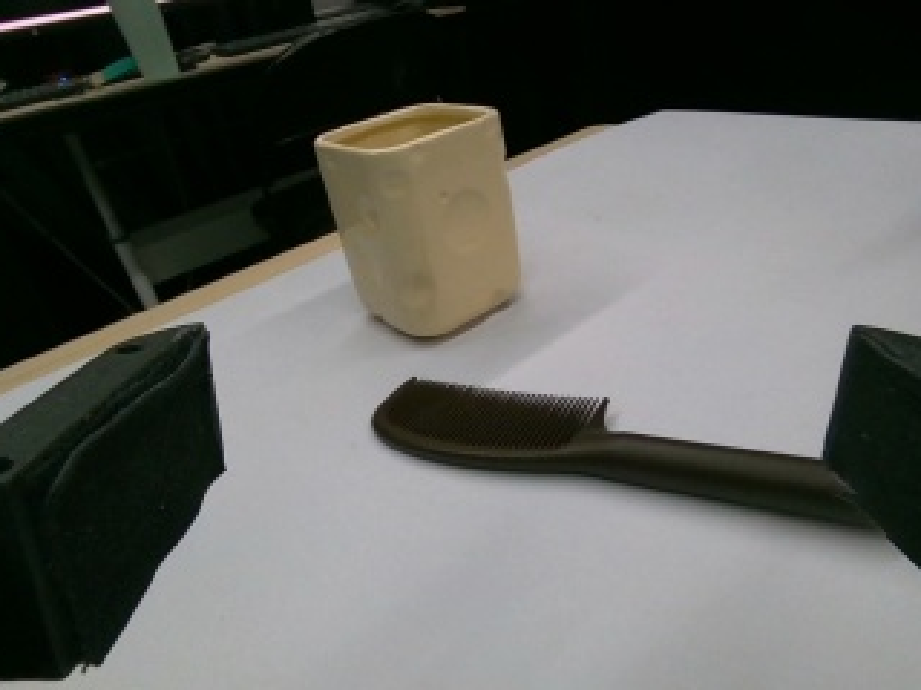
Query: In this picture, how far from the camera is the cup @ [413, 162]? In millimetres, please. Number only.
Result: 296
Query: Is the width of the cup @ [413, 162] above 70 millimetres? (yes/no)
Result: Yes.
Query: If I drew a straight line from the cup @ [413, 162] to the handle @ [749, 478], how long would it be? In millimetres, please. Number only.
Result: 200
